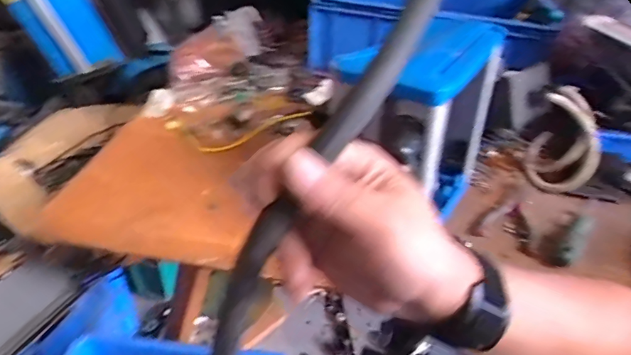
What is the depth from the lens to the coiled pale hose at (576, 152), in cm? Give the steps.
Opposite edges: (562, 86), (562, 193)
Real size across the line of sight ~ 17.1 cm
Size in pixels = 193 - 86 = 107 px
Focal length ~ 450 px
Distance from the camera = focal length * real size / size in pixels = 450 * 17.1 / 107 = 71.9 cm
